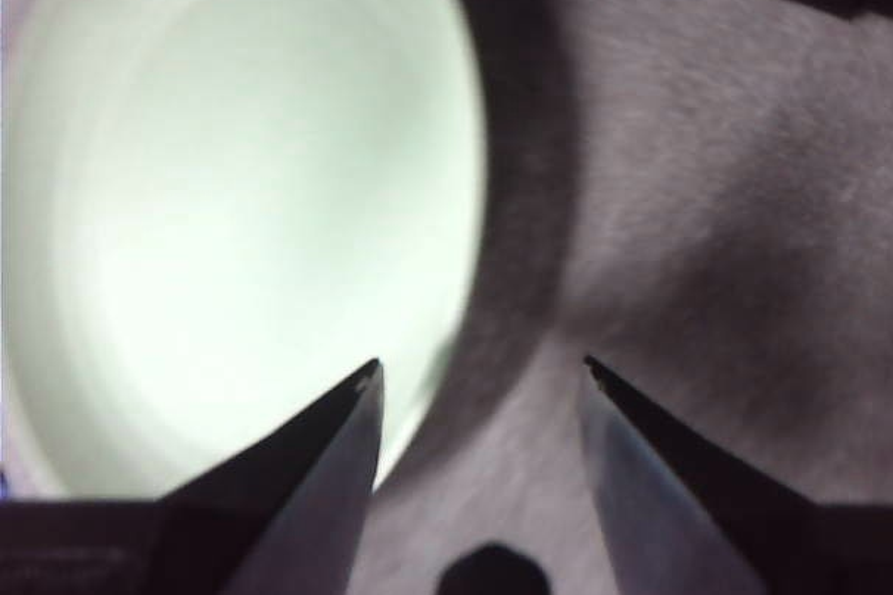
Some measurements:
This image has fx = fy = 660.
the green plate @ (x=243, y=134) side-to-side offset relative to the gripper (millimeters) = left by 74
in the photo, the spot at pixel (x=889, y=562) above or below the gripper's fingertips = below
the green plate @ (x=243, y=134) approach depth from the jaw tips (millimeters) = 91
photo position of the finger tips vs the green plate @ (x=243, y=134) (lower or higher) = lower
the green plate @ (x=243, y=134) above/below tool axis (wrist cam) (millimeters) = up by 30
